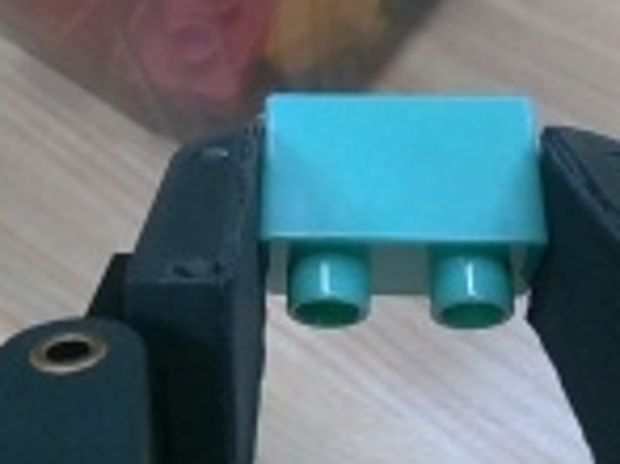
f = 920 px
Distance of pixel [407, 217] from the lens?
About 9.4 centimetres.
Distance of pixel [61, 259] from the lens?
About 22.2 centimetres.
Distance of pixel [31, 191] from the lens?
About 23.1 centimetres.
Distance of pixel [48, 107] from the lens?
About 24.3 centimetres.
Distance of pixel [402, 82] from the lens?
About 23.4 centimetres.
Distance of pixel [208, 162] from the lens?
About 9.1 centimetres.
